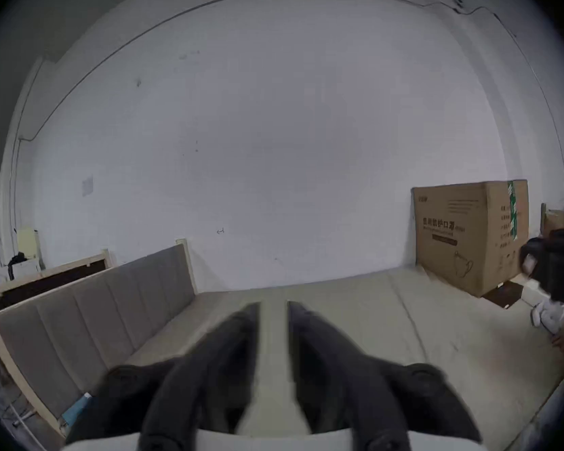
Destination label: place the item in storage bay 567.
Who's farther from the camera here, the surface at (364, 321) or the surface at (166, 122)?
The surface at (166, 122).

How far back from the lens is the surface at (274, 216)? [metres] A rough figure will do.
About 1.13 metres.

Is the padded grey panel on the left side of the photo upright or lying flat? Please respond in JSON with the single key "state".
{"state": "upright"}

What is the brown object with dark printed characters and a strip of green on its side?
A cardboard box

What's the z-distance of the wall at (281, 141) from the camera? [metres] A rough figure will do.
About 1.07 metres.

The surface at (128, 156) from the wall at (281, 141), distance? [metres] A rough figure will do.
About 1.20 metres.

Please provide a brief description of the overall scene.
The photo shows an indoor room with plain, pale walls and a broad, light-coloured flat surface resembling a bed. A padded grey panel stands on the left, and a brown cardboard box rests on the right. The dark, blurry fingers of a gripper appear in the foreground.

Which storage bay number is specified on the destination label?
The destination label specifies storage bay 567.

